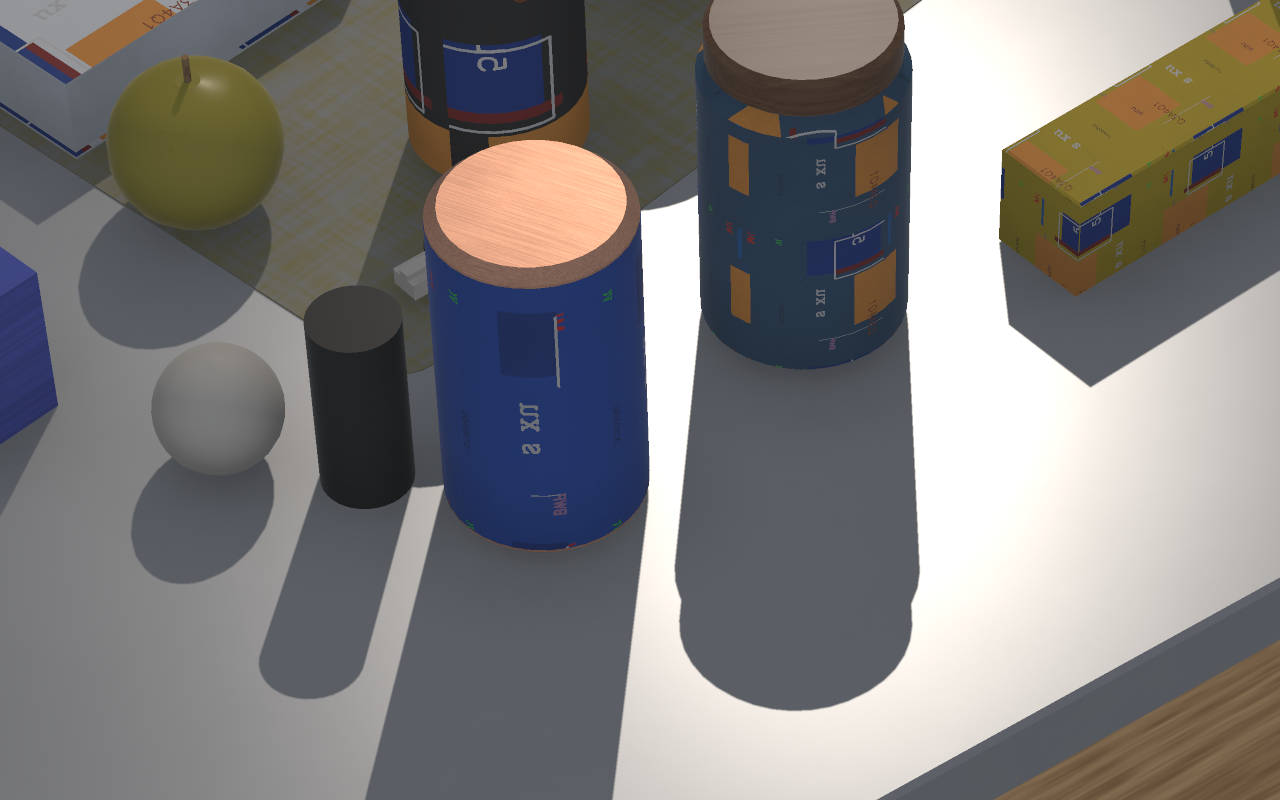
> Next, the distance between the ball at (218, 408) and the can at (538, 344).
That's roughly 0.12 m.
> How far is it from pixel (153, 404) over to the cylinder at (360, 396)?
Around 0.07 m.
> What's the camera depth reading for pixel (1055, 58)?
The depth is 1.62 m.
